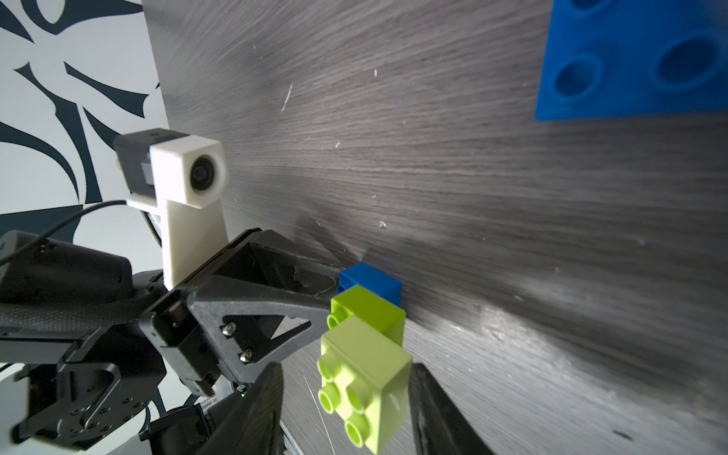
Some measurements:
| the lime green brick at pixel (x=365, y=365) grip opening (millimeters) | 40 |
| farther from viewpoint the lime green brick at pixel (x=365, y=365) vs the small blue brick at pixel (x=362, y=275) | small blue brick |
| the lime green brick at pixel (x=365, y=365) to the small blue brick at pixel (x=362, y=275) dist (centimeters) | 6.0 |
